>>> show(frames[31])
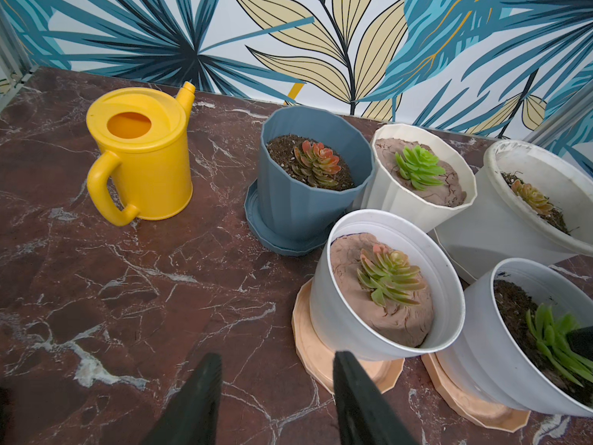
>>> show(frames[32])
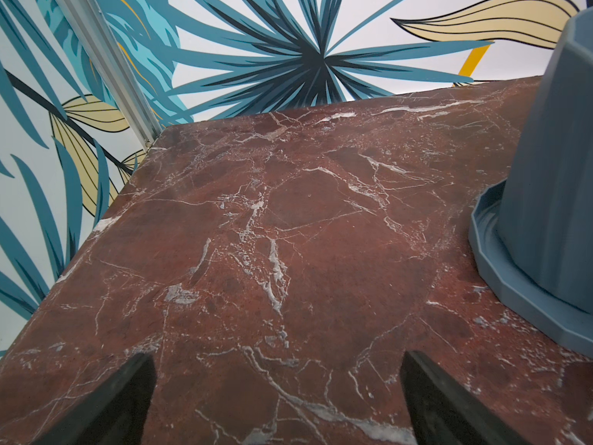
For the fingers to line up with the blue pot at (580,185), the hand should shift 136 mm right.
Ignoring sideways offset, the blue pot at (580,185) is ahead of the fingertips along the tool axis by 47 mm.
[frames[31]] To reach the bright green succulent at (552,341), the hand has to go right.
